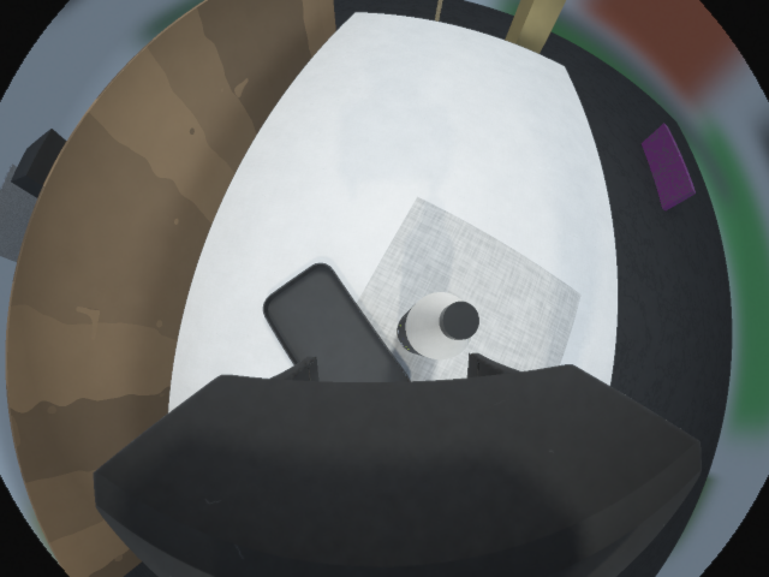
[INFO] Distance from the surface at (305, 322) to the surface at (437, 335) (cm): 24.1
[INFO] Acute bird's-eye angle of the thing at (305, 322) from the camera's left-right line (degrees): 55
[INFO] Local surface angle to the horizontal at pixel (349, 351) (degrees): 0
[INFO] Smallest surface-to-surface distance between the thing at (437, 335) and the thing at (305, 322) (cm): 1.8
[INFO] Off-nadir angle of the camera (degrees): 12
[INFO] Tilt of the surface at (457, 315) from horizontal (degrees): 0
